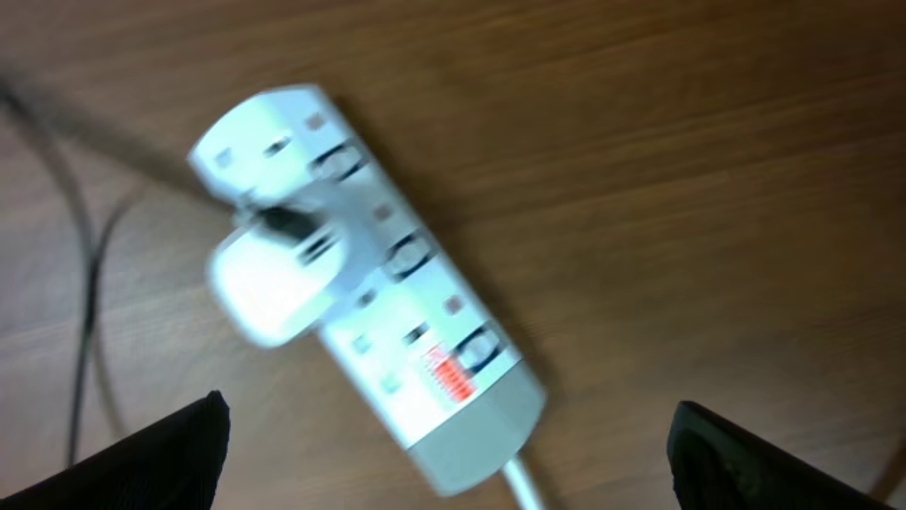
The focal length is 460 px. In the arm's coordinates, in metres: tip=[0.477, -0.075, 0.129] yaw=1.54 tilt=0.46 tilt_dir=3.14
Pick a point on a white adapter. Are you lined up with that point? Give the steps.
White adapter: pixel (269, 276)
Spot straight below the gripper: (453, 338)
Error right in the picture ≈ -0.073 m
Error up in the picture ≈ 0.028 m
Picture right, in the arm's axes = (cos(yaw), sin(yaw)) = (cos(1.54), sin(1.54)) = (0.031, 1.000)
Picture up, in the arm's axes = (-sin(yaw), cos(yaw)) = (-1.000, 0.031)
Move = error right · picture right + error up · picture up = -0.073 · (0.031, 1.000) + 0.028 · (-1.000, 0.031) = (-0.030, -0.072) m
Goal = tip + move = (0.477, -0.075) + (-0.030, -0.072) = (0.447, -0.147) m
Distance to move = √((-0.030)² + (-0.072)²) = 0.078 m
Lined up (within 0.02 m)? 0.078 ≥ 0.02, so no
